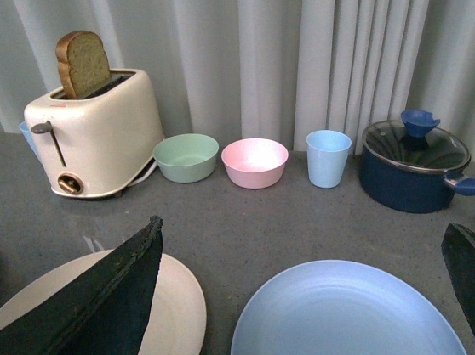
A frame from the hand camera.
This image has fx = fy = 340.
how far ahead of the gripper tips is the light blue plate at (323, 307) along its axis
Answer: Projected onto the approach axis, the distance from the fingertips to the light blue plate at (323, 307) comes to 16.8 cm.
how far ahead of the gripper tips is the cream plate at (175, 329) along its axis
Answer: Projected onto the approach axis, the distance from the fingertips to the cream plate at (175, 329) comes to 13.6 cm.
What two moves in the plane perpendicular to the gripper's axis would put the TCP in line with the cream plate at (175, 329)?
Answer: The alignment correction needed for the cream plate at (175, 329) in gripper coordinates is 10.8 cm to the left and 25.9 cm down.
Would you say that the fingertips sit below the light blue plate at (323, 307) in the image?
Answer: Nope.
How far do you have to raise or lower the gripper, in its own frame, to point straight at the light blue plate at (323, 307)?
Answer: The up/down move of the end effector in its own frame that lines it up with the light blue plate at (323, 307) is 26.8 cm down.
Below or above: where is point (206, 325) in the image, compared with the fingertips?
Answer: In the image, point (206, 325) is below the fingertips.
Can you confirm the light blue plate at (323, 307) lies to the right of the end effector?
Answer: yep
